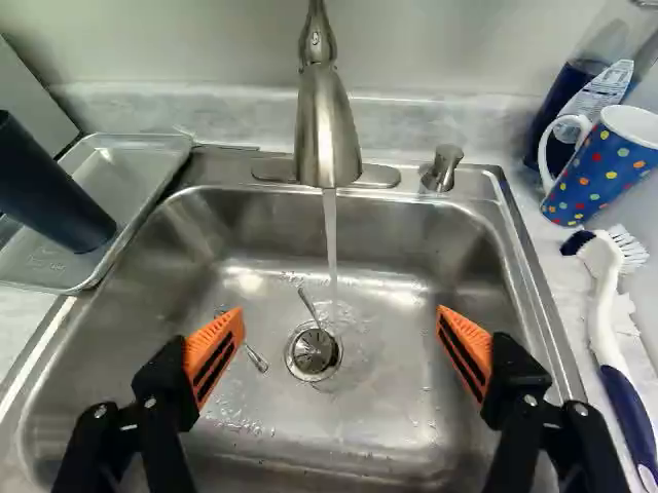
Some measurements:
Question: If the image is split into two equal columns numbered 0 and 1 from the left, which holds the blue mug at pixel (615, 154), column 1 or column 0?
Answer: column 1

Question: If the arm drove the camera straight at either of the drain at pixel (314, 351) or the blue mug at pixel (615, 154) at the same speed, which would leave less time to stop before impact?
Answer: the blue mug

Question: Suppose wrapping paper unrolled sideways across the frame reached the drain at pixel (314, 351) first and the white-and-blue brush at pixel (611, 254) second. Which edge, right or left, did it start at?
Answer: left

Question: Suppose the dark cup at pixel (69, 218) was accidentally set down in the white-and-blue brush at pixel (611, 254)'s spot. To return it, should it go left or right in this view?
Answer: left

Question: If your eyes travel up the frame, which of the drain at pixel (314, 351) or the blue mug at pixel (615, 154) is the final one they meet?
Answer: the blue mug

